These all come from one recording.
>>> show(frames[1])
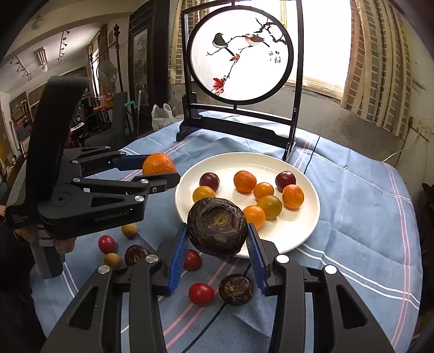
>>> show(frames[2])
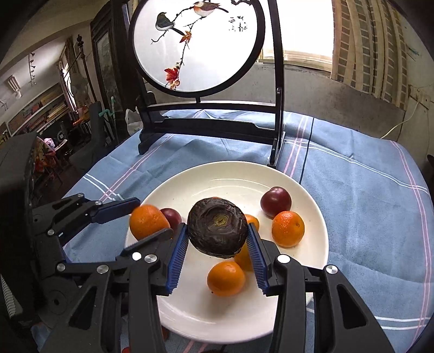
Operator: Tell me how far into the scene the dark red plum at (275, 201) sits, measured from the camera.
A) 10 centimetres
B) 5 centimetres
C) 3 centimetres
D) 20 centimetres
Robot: D
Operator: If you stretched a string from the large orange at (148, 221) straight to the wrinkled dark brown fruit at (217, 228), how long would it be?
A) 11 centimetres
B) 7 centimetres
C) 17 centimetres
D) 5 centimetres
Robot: B
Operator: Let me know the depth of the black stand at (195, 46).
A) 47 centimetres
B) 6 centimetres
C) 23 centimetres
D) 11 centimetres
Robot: C
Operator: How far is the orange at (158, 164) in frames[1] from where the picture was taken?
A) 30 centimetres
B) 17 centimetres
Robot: B
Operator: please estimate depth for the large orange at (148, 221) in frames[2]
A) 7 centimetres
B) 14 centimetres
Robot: B
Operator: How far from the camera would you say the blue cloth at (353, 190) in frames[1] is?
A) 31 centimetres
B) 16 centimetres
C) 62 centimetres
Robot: A
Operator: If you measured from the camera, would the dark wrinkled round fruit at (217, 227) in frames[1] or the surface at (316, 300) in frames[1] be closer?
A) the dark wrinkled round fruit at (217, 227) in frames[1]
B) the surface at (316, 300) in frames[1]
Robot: B
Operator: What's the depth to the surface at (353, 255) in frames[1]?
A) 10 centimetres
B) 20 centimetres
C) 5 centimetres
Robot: B
